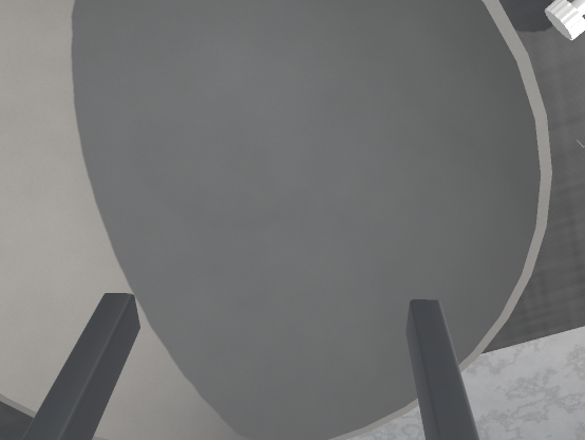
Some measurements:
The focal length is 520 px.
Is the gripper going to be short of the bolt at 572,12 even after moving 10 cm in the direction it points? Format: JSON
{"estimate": false}
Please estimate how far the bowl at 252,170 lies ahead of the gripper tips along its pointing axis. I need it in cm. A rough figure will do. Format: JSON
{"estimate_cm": 9}
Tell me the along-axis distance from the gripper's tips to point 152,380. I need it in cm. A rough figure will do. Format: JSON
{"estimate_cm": 5}
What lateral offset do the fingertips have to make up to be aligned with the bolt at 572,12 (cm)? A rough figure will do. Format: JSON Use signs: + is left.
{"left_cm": -9}
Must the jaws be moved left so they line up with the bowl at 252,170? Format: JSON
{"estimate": true}
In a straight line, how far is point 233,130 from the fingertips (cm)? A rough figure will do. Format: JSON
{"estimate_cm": 9}
